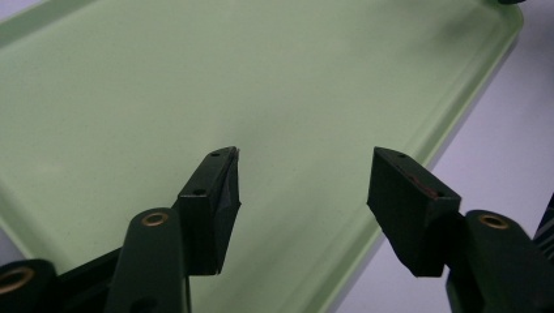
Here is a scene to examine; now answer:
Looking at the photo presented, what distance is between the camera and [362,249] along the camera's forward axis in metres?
0.152

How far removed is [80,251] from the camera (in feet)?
0.469

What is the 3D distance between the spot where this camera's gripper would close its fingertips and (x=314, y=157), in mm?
66

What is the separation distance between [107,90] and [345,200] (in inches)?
6.56

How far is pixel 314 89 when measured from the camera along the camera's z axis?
199 millimetres

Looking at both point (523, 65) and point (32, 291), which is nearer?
point (32, 291)

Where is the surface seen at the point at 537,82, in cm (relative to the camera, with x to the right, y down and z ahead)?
(20.7, -5.9, 22.4)

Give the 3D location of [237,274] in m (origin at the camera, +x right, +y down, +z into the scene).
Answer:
(-0.021, 0.061, 0.146)

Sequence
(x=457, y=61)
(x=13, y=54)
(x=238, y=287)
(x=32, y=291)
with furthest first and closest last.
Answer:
(x=457, y=61), (x=13, y=54), (x=238, y=287), (x=32, y=291)

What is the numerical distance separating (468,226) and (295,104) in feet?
0.461

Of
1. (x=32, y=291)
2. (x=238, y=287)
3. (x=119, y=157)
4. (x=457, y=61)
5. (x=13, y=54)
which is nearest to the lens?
(x=32, y=291)

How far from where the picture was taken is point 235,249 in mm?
151

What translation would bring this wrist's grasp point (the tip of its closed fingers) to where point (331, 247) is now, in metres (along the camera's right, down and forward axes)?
(0.020, 0.042, 0.043)

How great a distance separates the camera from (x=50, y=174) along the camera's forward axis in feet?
0.518

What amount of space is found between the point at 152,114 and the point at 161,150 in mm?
27

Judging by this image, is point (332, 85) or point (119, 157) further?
point (332, 85)

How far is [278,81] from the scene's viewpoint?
0.199 metres

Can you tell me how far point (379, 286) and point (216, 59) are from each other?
178 mm

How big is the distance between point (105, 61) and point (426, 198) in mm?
211

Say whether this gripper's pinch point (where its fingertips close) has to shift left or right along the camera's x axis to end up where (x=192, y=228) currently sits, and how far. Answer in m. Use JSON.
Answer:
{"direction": "left", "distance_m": 0.032}

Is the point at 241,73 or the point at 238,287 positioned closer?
the point at 238,287

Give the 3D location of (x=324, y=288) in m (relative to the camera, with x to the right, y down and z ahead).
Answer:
(0.025, 0.069, 0.147)

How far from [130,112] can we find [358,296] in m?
0.172

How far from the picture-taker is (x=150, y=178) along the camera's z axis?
0.162 m

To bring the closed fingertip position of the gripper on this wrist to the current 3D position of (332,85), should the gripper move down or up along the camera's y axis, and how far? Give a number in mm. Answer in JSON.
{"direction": "up", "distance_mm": 58}

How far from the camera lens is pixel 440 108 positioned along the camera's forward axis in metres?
0.204

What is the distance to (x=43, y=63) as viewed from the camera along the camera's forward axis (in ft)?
0.615
